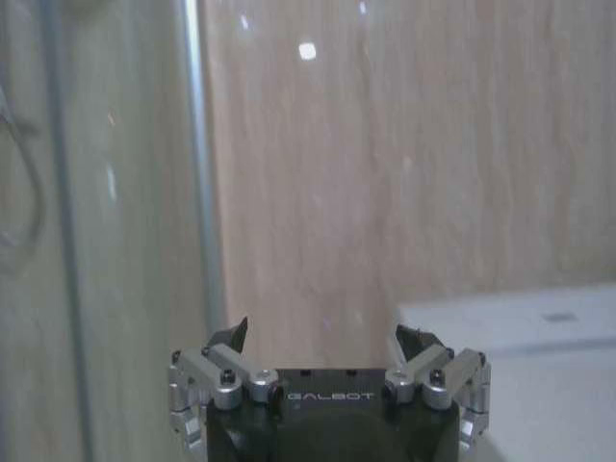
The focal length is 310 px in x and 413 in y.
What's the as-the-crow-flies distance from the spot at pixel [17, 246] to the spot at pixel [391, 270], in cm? Around 87 centimeters.
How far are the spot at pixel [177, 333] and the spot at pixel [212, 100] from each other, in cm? About 40 centimeters apart.
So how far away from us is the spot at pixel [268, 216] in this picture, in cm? About 70 centimeters from the camera.
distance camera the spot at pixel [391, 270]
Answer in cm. Roughly 68 centimeters.
